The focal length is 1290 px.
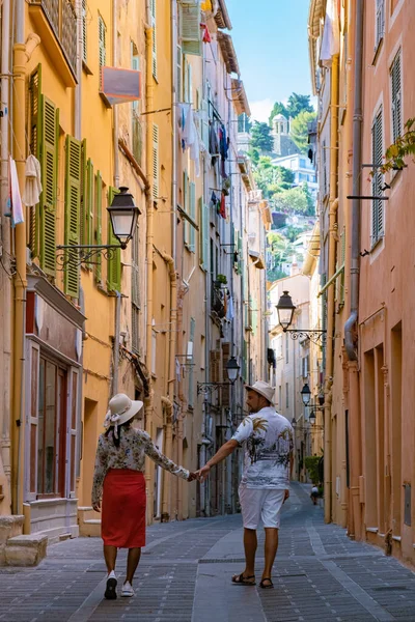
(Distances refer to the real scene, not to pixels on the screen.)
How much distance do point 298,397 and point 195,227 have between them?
46606 millimetres

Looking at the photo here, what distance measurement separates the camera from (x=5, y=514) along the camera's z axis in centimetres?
1303

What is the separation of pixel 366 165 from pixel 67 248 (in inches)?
192

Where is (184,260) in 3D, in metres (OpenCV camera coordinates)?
(-0.60, -1.29, 33.00)

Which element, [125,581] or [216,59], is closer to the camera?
[125,581]

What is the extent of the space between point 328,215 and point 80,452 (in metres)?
11.1

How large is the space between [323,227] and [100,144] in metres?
12.9

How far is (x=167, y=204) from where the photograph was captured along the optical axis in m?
29.2

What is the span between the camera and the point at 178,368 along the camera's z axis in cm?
3014

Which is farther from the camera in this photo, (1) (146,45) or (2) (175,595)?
(1) (146,45)

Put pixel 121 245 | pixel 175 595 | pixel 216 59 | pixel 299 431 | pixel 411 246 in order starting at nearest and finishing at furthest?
pixel 175 595 < pixel 411 246 < pixel 121 245 < pixel 216 59 < pixel 299 431

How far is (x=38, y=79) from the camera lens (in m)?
14.8

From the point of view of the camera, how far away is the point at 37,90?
14.9 m

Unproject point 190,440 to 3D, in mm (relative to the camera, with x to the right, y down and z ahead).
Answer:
(-441, 3325, 33188)

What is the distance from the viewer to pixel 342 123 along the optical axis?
77.6 feet

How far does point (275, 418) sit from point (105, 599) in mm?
2090

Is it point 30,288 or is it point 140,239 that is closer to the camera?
point 30,288

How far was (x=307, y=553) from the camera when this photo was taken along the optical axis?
14578 mm

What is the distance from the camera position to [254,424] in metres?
10.3

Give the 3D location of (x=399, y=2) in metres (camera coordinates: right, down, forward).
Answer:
(2.10, -3.37, 14.06)

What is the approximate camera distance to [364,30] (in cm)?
1812

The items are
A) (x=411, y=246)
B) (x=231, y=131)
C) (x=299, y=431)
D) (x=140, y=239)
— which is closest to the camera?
(x=411, y=246)

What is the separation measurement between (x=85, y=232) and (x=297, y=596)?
9.91 metres
